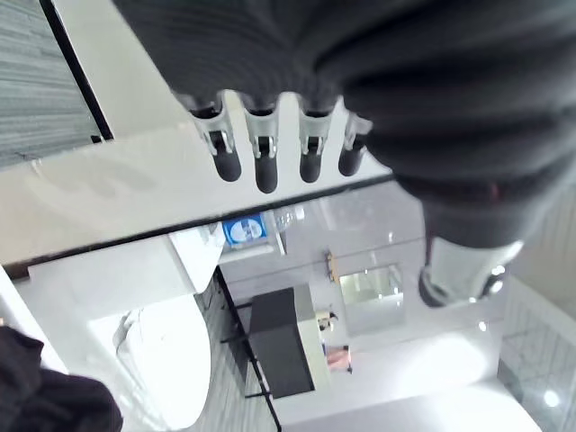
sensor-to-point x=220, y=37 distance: 72 millimetres
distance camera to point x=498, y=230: 87 millimetres
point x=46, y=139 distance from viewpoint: 950 millimetres
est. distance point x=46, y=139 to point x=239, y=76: 1246 millimetres
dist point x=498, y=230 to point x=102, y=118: 1526 millimetres
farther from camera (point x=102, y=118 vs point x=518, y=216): point x=102, y=118
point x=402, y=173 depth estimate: 89 millimetres
